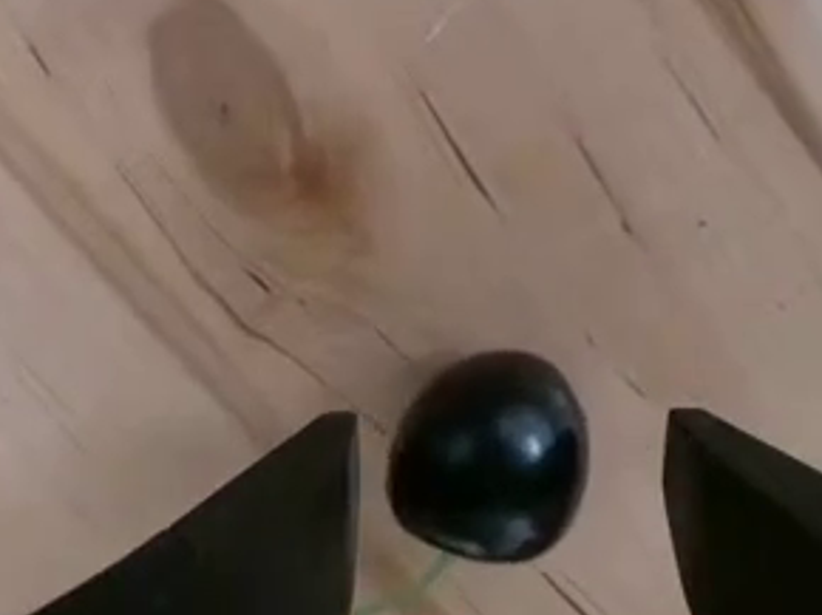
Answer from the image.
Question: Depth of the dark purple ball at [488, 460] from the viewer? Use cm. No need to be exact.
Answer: 11 cm

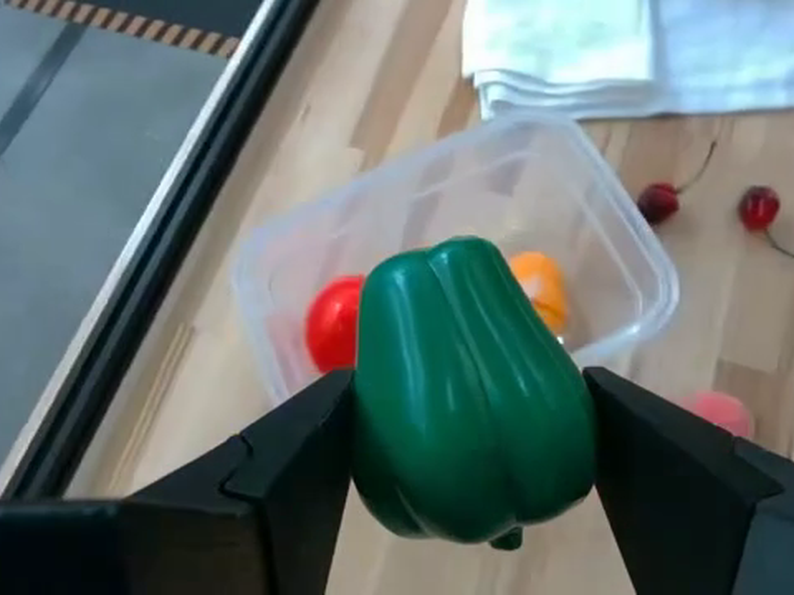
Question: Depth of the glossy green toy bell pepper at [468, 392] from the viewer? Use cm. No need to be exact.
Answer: 9 cm

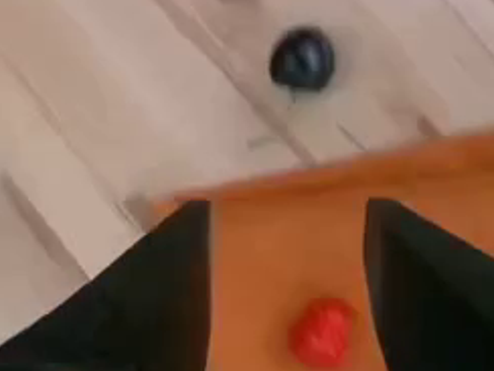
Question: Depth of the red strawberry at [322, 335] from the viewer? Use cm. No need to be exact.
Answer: 26 cm

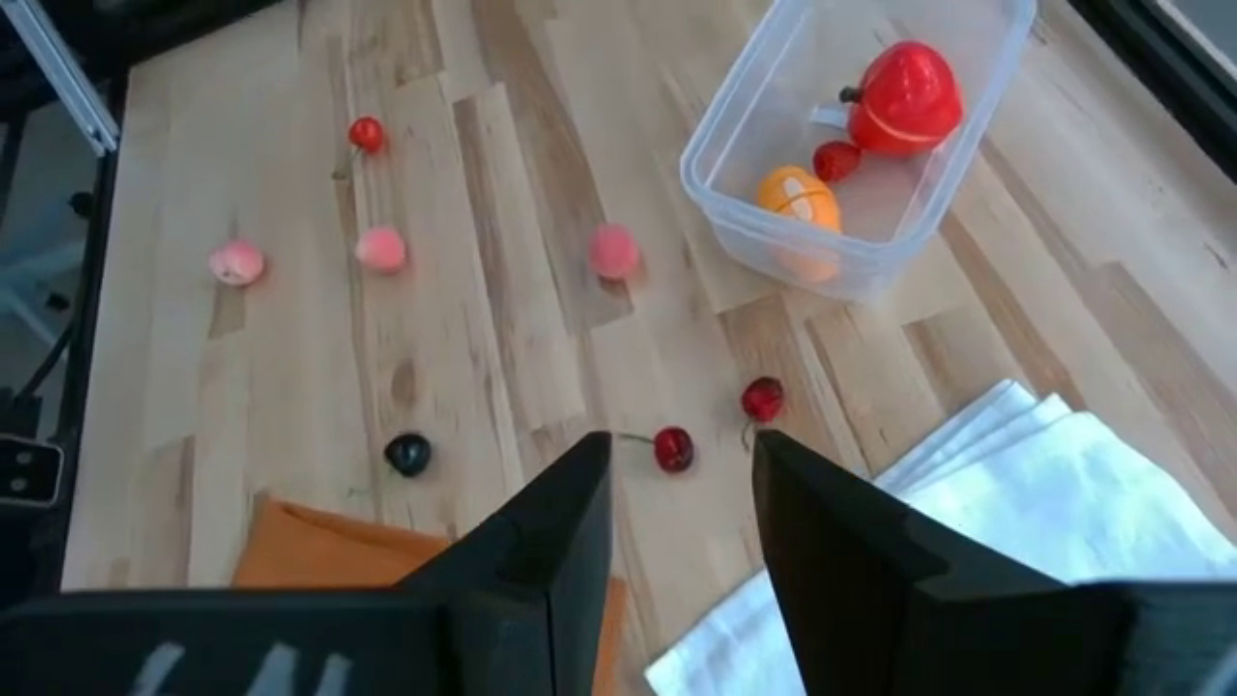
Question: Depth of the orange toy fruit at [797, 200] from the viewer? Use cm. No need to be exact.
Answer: 34 cm

